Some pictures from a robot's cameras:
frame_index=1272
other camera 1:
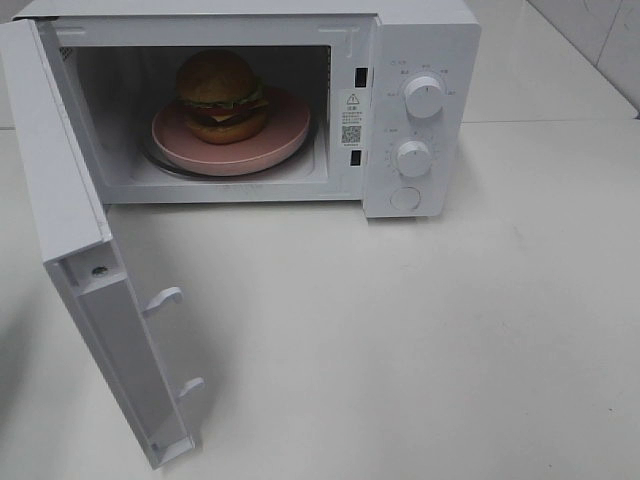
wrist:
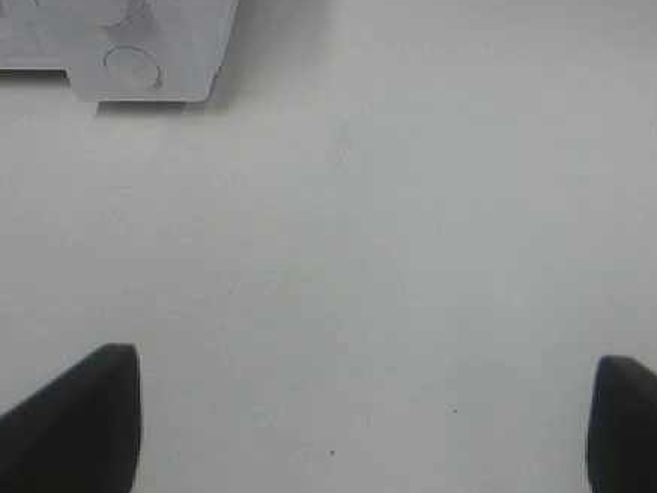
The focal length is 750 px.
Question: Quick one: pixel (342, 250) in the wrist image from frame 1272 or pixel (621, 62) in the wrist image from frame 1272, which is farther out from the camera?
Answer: pixel (621, 62) in the wrist image from frame 1272

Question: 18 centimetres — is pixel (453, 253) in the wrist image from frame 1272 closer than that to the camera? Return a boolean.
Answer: False

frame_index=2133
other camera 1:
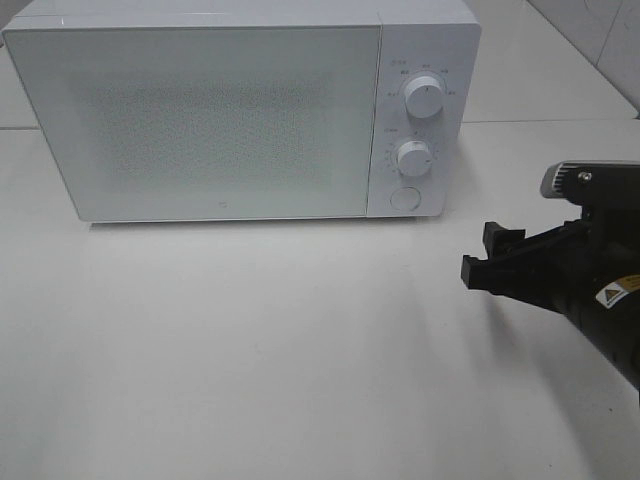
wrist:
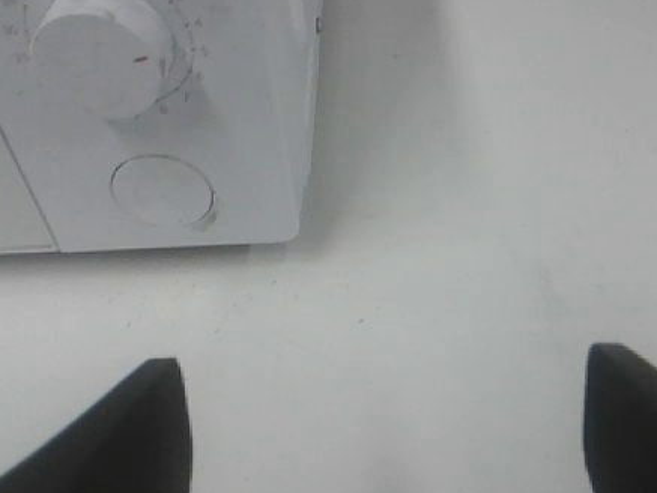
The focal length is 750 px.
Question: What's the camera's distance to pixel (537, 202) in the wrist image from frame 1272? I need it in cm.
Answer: 46.9

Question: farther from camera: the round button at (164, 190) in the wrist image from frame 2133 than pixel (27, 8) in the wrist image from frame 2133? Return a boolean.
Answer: True

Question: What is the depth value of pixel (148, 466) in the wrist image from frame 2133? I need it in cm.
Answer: 10.5

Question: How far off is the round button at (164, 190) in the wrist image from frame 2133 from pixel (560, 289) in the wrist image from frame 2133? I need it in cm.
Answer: 15.6

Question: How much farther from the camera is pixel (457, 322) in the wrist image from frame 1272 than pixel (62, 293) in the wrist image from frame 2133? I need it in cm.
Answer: 11.9

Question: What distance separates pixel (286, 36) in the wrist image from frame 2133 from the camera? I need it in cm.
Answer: 27.6

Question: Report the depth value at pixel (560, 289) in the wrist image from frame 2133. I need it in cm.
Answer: 29.3

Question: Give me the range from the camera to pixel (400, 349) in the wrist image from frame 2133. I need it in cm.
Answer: 27.4

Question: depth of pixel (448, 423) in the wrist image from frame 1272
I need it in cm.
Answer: 38.0

